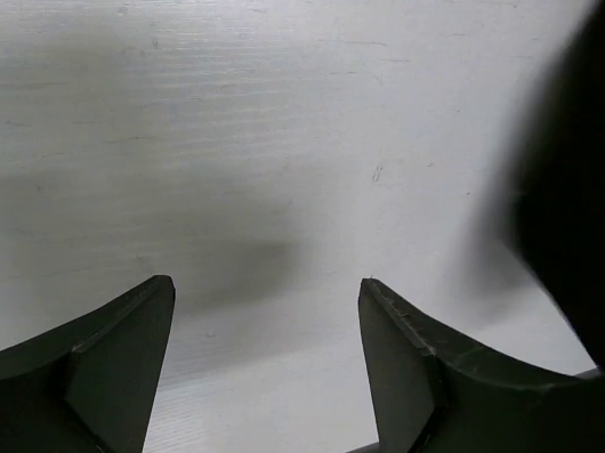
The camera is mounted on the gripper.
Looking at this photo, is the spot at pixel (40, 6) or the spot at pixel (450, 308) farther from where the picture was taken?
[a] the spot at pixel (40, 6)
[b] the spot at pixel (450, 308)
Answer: b
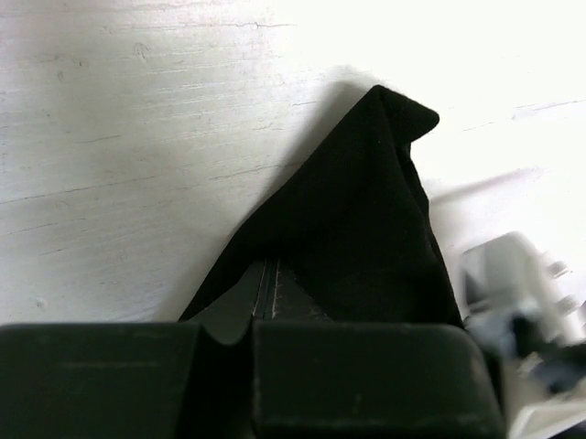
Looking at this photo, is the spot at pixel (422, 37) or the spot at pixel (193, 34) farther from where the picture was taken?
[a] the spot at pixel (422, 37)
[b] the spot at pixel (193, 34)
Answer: a
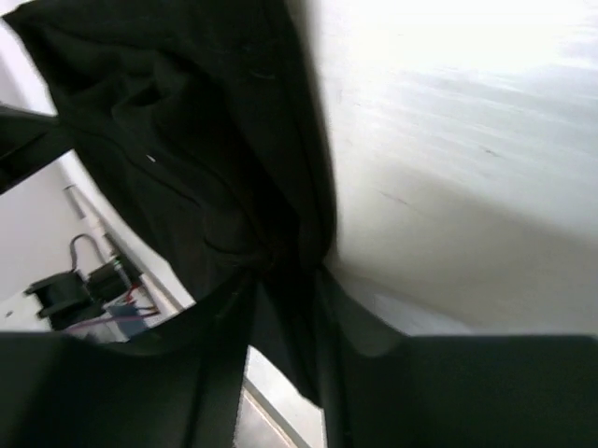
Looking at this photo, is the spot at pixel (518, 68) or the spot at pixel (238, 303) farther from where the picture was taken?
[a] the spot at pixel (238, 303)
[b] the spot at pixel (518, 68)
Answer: a
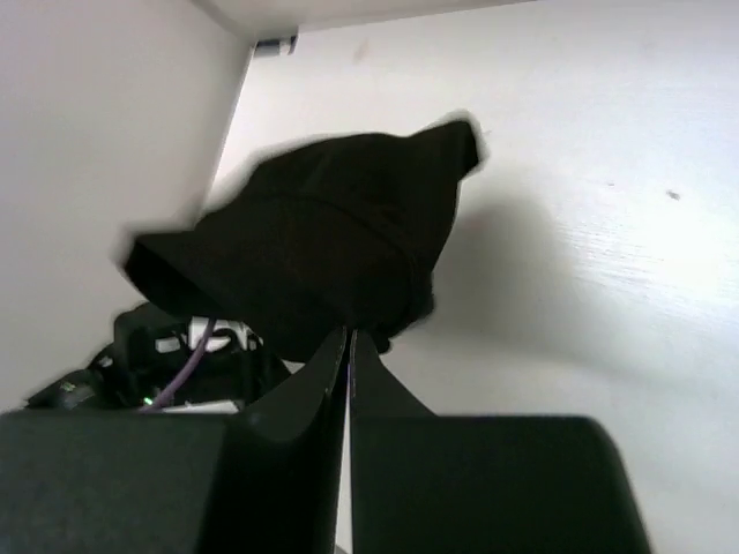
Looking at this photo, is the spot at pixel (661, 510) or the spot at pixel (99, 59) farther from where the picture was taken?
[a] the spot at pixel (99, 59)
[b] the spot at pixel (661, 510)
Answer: a
